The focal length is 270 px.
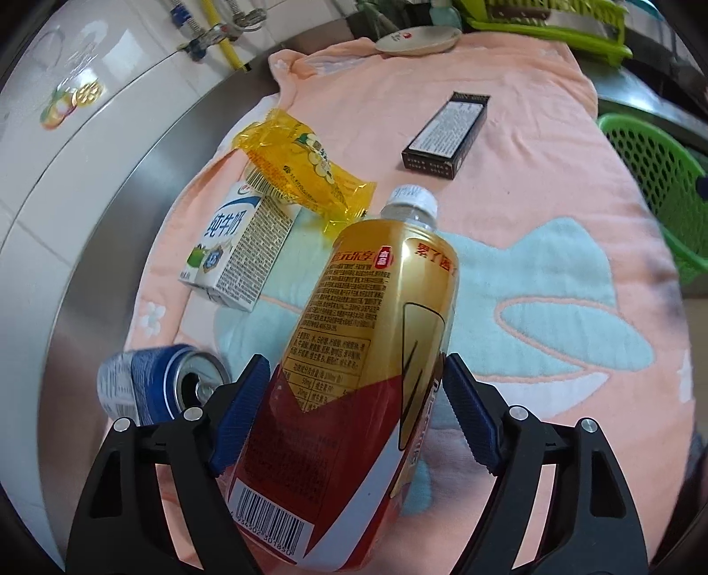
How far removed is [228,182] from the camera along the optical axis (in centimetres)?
30.7

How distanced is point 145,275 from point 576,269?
0.39m

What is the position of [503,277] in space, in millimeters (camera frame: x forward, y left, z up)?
(145, -87, 5)

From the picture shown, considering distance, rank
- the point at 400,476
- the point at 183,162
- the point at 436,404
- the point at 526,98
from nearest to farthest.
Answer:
the point at 400,476 → the point at 436,404 → the point at 526,98 → the point at 183,162

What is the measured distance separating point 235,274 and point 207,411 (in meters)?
0.12

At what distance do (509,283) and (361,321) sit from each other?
10.2 centimetres

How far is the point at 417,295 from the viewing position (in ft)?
0.32

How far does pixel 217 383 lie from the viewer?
156 millimetres

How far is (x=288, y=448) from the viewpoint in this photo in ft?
0.25

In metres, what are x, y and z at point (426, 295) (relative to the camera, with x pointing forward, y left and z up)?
(0.097, -0.026, -0.003)

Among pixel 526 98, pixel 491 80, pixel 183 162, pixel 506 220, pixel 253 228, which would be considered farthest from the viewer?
pixel 183 162

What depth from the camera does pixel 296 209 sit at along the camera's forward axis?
0.740 ft

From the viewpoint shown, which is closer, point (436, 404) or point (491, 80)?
point (436, 404)

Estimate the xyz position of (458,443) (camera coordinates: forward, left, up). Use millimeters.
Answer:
(113, -51, -78)

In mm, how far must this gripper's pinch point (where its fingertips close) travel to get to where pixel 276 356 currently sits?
68

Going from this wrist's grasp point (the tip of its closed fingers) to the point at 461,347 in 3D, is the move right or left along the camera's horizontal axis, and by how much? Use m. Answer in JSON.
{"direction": "right", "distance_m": 0.057}

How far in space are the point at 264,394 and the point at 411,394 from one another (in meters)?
0.05

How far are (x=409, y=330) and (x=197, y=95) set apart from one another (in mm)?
484

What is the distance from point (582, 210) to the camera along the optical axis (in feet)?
0.46

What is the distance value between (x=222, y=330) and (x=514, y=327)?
206 millimetres

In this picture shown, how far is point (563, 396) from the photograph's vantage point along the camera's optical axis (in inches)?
4.04

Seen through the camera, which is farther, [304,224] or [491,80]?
[491,80]

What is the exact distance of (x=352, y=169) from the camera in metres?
0.24

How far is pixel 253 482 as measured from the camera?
0.07 m

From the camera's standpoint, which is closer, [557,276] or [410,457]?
[410,457]

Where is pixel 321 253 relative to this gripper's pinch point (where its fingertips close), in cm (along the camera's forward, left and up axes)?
(7.1, 2.5, 5.9)

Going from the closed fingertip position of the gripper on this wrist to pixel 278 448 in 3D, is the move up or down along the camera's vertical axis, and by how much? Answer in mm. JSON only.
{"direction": "down", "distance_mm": 20}
